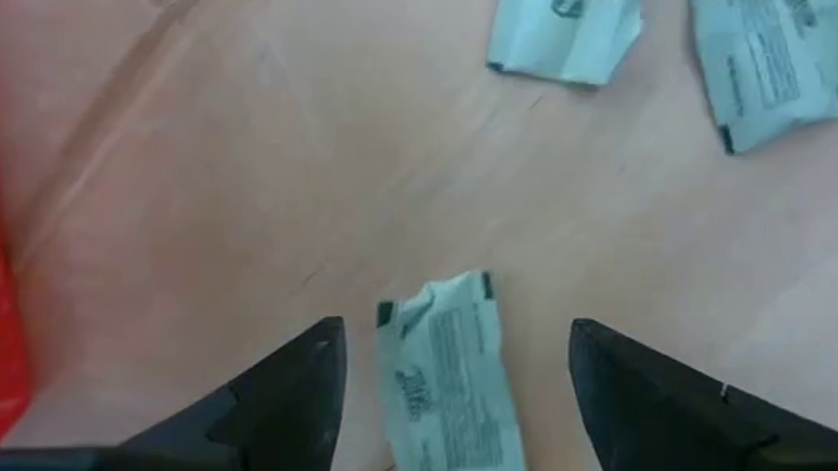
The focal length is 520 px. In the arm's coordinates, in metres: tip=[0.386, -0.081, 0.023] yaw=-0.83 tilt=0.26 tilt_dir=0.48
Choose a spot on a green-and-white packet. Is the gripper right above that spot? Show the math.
Green-and-white packet: pixel (452, 423)
Going straight down, the gripper lands at: (453, 329)
Error right in the image ≈ 0.000 m
Error up in the image ≈ -0.024 m
Image right, in the arm's axes = (cos(yaw), sin(yaw)) = (cos(-0.83), sin(-0.83)) = (0.675, -0.738)
Image up, in the arm's axes = (-sin(yaw), cos(yaw)) = (0.738, 0.675)
Move = error right × image right + error up × image up = 0.000 × (0.675, -0.738) + (-0.024) × (0.738, 0.675) = (-0.018, -0.016) m
Target = tip + move = (0.386, -0.081) + (-0.018, -0.016) = (0.368, -0.097) m
Distance to move = √((-0.018)² + (-0.016)²) = 0.024 m
Lined up (within 0.02 m)? 0.024 ≥ 0.02, so no
